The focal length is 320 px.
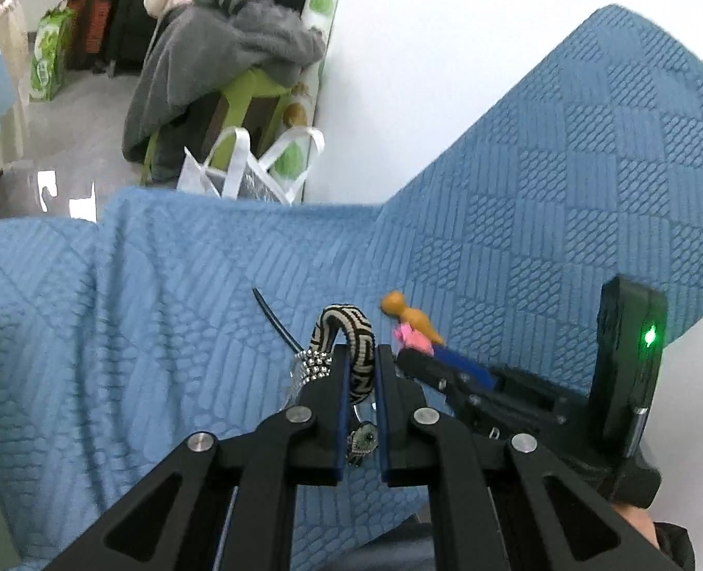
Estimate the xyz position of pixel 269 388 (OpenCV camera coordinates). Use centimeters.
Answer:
(-6.3, 8.0, 23.3)

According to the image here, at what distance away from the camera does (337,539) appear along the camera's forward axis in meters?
0.182

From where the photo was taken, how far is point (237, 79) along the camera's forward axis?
1.573ft

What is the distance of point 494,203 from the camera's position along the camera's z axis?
33.4 centimetres

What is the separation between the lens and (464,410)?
0.460 ft

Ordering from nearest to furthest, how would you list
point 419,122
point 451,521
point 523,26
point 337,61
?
1. point 451,521
2. point 523,26
3. point 419,122
4. point 337,61

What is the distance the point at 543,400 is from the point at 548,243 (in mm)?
189

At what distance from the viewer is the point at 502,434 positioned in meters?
0.120

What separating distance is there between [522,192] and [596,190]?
87 millimetres

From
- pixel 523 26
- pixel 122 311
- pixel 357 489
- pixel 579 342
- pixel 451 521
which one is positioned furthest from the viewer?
pixel 523 26

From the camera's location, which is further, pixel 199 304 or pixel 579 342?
pixel 579 342

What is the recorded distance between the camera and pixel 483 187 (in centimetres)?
34.0

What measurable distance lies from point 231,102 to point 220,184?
0.188 metres

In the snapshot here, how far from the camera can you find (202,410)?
0.193 m

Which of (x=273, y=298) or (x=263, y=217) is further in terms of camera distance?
(x=263, y=217)

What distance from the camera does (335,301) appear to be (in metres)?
0.326

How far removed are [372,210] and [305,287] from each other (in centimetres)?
16.8

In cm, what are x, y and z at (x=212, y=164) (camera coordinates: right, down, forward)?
(-31.0, -26.4, 62.3)

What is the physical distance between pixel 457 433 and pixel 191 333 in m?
0.211

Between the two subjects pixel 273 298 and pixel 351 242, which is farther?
pixel 351 242

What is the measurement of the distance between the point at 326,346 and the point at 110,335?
0.160m

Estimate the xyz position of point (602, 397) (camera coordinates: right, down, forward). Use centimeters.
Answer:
(11.5, 5.4, 10.6)

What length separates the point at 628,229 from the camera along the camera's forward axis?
0.735 feet
